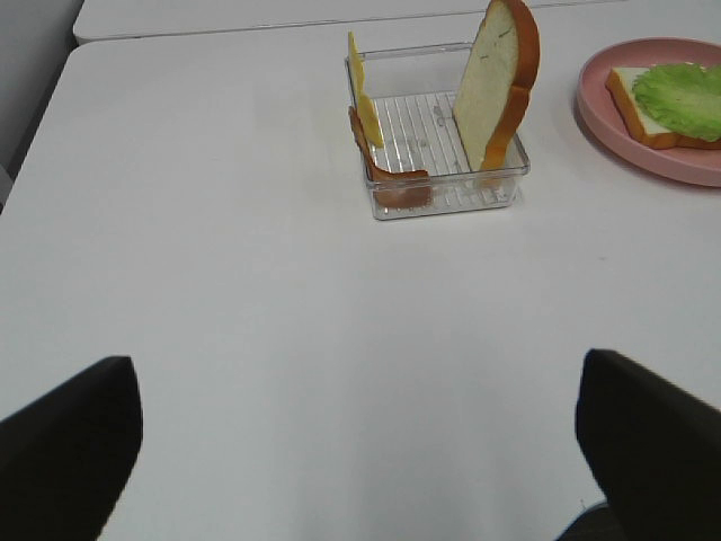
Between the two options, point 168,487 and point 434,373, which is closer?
point 168,487

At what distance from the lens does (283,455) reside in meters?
0.353

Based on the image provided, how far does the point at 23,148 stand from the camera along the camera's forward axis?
2.010 ft

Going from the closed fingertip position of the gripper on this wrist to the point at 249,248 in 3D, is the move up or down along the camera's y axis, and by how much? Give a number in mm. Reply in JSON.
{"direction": "up", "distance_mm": 29}

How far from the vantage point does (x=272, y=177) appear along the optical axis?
1.705 feet

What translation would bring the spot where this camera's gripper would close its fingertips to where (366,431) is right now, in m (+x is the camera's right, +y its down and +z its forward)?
(0.005, 0.088, 0.241)

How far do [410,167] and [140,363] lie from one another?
28.6 cm

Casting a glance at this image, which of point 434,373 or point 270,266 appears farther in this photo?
point 270,266

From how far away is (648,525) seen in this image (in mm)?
98

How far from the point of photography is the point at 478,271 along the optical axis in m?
0.443

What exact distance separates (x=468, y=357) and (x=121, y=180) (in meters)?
0.354

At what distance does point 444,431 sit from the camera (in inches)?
14.16

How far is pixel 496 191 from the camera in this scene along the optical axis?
470 millimetres

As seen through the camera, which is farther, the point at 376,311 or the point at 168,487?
the point at 376,311

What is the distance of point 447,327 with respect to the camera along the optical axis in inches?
16.14

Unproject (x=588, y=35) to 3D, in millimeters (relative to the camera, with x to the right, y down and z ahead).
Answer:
(269, -246, 656)

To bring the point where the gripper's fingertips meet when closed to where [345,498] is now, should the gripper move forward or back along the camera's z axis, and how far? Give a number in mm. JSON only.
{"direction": "forward", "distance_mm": 214}

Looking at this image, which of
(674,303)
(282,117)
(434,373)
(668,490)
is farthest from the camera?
(282,117)

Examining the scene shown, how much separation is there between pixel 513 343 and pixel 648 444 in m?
0.312

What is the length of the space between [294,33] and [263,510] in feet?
1.782

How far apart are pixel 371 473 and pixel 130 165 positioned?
368 mm

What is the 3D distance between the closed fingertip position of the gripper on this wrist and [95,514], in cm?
5.4

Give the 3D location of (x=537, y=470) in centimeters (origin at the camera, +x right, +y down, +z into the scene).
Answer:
(11.0, 13.7, 34.2)

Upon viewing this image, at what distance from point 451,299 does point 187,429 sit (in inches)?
8.20

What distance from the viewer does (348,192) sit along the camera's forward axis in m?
0.504

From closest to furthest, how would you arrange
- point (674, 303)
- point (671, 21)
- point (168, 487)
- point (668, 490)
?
point (668, 490) → point (168, 487) → point (674, 303) → point (671, 21)

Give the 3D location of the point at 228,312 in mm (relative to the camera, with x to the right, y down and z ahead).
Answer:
(-99, 51, 424)
